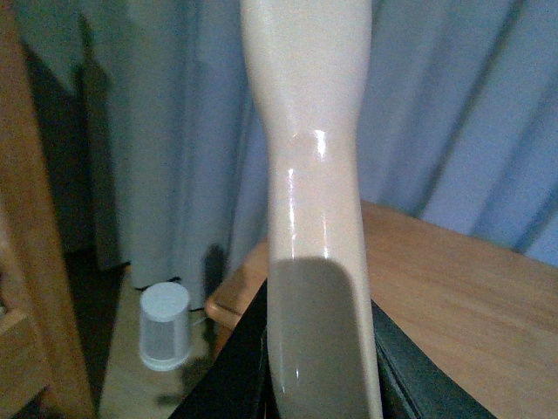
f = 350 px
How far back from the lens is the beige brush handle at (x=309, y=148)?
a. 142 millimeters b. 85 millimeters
b. 85 millimeters
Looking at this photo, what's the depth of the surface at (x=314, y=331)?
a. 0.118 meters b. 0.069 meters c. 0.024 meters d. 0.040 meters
b. 0.069 meters
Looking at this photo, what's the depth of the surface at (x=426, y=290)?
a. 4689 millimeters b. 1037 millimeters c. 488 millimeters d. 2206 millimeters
c. 488 millimeters
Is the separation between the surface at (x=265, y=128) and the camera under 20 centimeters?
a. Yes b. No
a. Yes
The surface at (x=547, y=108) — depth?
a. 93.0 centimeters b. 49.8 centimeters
b. 49.8 centimeters
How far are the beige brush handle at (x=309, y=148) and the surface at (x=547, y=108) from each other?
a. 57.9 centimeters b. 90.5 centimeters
a. 57.9 centimeters
